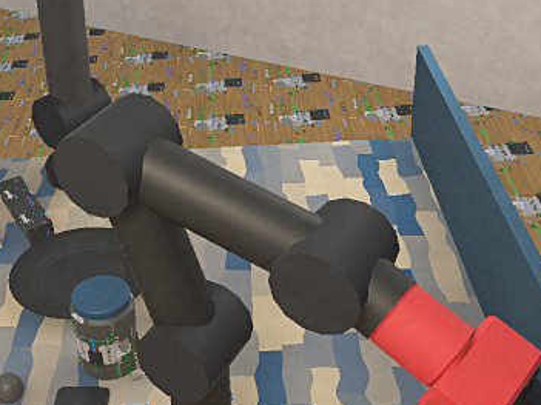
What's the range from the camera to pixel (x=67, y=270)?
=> about 1.43m
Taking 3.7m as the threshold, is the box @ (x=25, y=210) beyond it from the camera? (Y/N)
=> N
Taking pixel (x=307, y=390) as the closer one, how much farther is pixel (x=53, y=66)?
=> about 0.30m
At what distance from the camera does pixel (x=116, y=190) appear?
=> about 0.86m
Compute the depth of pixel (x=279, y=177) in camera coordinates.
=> about 1.66m
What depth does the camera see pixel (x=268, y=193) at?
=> about 0.89m
